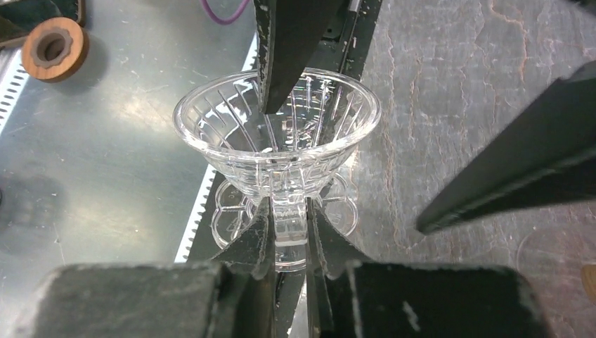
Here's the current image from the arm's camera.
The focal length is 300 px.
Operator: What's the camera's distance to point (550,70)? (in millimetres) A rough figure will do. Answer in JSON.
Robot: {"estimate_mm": 348}
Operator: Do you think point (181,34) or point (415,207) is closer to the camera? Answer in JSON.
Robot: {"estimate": "point (415,207)"}
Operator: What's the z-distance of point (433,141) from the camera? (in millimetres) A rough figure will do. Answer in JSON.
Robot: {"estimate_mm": 352}
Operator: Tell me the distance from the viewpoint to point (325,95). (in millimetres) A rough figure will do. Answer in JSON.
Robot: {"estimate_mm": 188}
